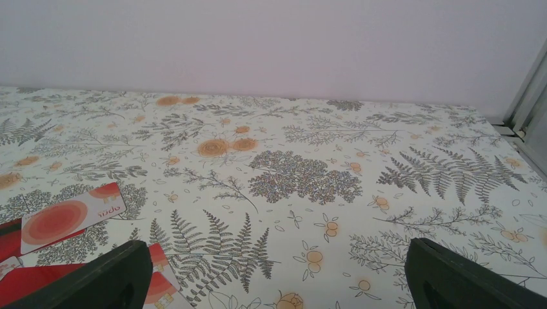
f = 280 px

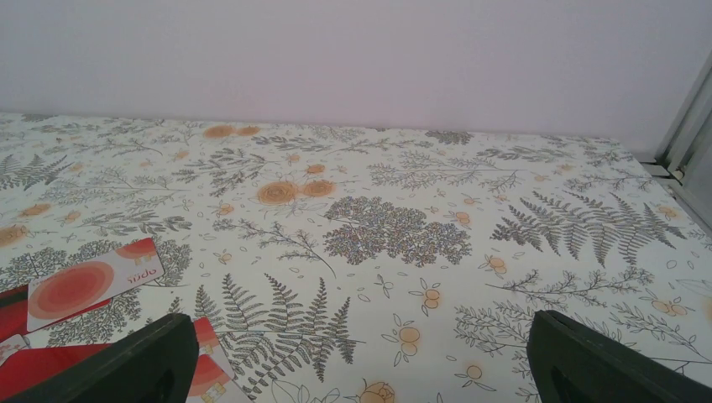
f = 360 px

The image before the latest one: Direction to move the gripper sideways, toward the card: left.
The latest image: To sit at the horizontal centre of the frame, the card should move right.
